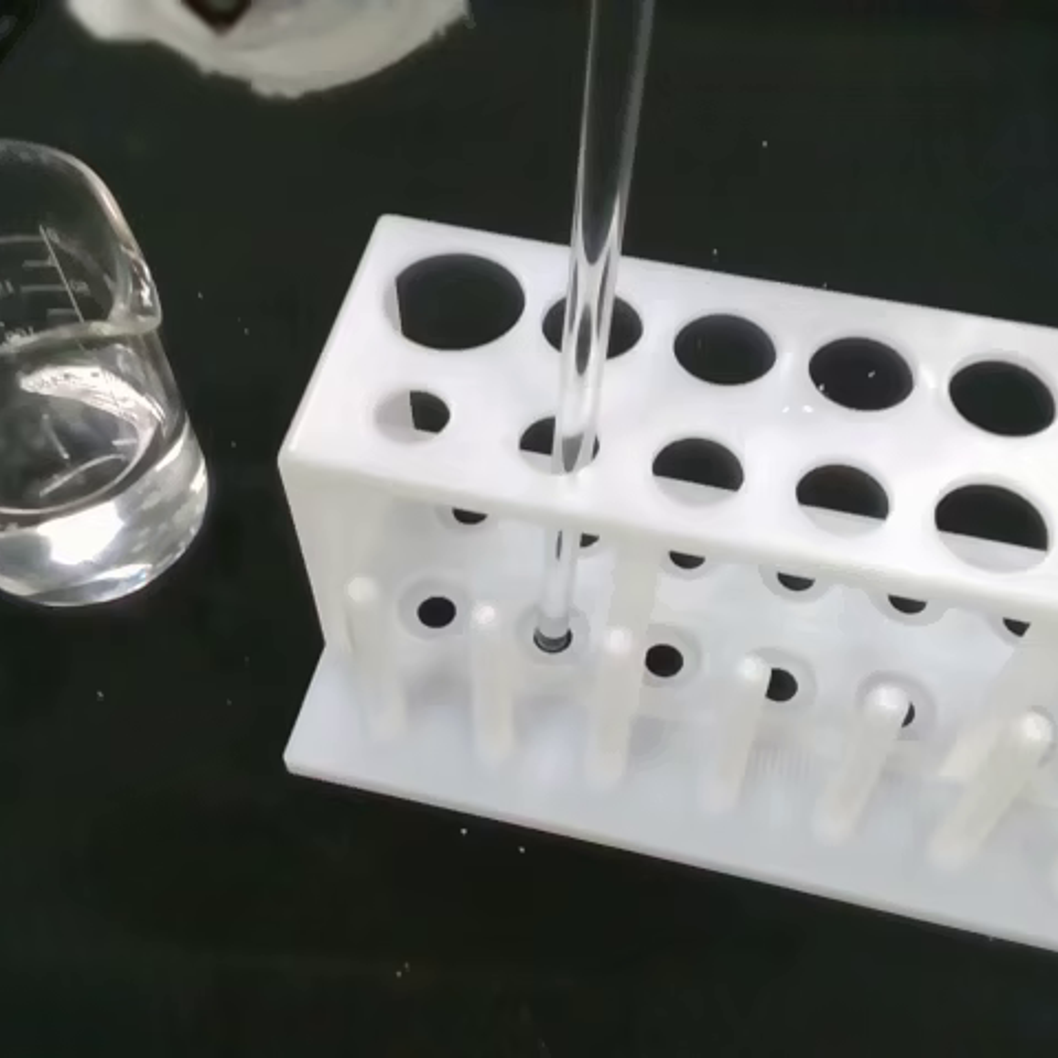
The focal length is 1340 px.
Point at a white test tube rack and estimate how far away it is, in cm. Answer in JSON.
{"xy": [838, 490], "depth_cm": 27.1}
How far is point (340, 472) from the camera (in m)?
0.265
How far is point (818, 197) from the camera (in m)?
0.429
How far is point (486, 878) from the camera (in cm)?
30.8
